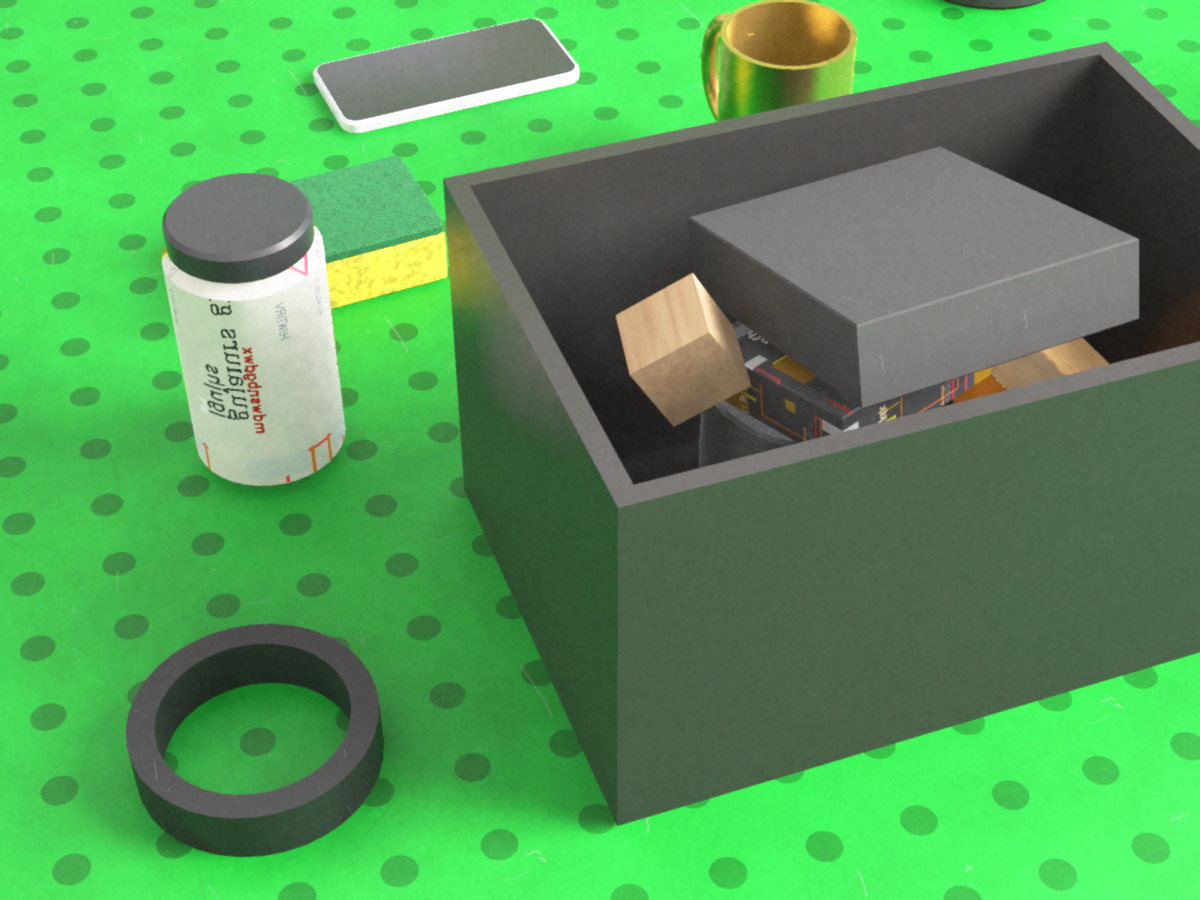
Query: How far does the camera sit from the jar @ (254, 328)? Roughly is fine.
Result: Approx. 84 cm
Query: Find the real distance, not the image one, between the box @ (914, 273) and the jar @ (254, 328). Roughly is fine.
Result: Approx. 28 cm
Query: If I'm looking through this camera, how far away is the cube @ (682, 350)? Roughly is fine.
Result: Approx. 74 cm
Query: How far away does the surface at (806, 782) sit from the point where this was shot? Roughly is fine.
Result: Approx. 78 cm
